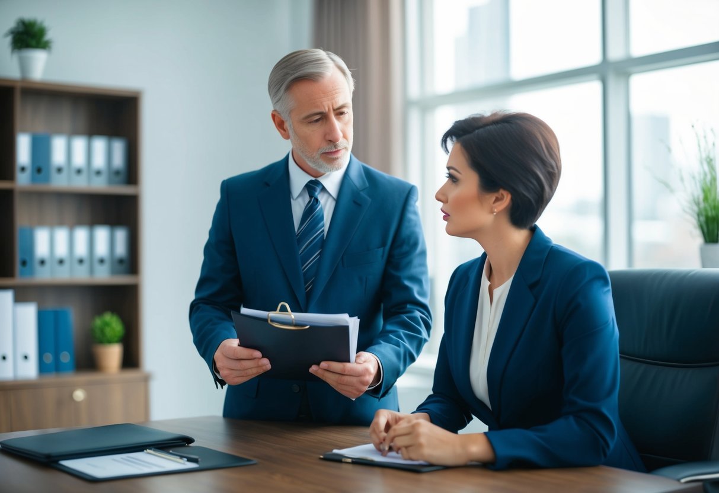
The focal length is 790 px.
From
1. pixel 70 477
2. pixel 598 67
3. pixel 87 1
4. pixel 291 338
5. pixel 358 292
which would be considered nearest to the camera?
pixel 70 477

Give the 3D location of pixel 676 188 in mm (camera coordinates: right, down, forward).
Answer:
(1334, -243, 3344)

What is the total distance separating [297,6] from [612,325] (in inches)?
154

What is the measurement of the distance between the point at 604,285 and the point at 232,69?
3644 mm

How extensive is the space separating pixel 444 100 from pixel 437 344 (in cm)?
136

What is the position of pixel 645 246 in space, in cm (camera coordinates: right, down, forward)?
(125, 0, 348)

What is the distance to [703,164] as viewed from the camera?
3219mm

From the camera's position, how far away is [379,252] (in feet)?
7.05

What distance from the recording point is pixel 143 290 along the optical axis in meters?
4.36

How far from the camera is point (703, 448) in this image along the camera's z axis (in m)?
1.79

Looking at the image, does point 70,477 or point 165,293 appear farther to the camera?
point 165,293

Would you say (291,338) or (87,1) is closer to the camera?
(291,338)

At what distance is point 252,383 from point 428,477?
2.69 ft

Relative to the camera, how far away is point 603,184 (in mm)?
3541

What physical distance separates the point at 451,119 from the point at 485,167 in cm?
276

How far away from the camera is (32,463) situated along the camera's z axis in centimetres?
157

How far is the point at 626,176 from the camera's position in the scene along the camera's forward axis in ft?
11.5

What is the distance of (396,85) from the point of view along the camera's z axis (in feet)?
14.4

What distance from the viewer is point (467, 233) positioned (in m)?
1.81

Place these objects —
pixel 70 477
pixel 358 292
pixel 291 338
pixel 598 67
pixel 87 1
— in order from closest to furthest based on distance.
pixel 70 477, pixel 291 338, pixel 358 292, pixel 598 67, pixel 87 1

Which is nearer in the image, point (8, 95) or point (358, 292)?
point (358, 292)

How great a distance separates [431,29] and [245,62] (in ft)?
3.85

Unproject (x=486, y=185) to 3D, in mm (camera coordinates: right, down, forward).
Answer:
(281, -135, 1755)
